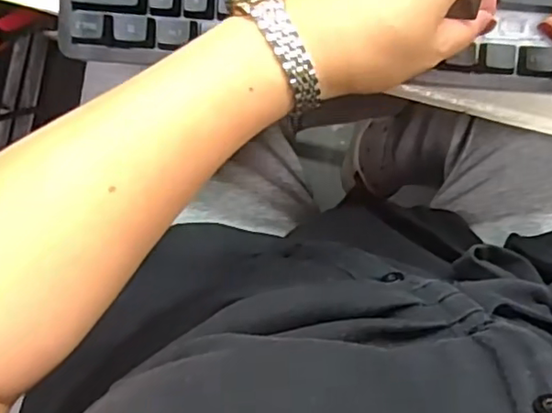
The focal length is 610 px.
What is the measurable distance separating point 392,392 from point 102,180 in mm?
142

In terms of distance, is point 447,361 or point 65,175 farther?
point 65,175

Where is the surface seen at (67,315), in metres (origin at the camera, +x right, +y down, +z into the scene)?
(-0.081, 0.043, 0.262)

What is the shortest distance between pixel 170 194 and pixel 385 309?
10.8 cm

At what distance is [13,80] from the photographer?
0.715m

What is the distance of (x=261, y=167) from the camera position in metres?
0.511

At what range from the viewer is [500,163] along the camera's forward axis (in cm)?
45.8

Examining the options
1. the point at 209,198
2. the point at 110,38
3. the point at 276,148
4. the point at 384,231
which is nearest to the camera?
the point at 110,38

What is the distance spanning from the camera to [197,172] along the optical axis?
0.894ft

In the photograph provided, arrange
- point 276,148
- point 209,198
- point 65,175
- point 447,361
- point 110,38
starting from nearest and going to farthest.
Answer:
1. point 447,361
2. point 65,175
3. point 110,38
4. point 209,198
5. point 276,148

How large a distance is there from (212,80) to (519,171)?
278 mm

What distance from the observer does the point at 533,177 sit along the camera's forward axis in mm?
434

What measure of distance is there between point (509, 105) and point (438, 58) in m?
0.106

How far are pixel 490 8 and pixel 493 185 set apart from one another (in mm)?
175

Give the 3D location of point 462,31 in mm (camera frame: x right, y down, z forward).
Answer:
(98, -92, 303)

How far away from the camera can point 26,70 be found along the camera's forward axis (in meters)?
0.722

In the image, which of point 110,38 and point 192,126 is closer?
point 192,126

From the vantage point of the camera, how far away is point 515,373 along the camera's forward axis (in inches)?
7.44

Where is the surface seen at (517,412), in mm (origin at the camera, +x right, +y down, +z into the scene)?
(71, 60, 171)

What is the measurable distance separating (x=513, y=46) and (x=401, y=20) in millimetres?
108

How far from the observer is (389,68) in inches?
11.01

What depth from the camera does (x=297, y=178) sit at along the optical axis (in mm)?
539
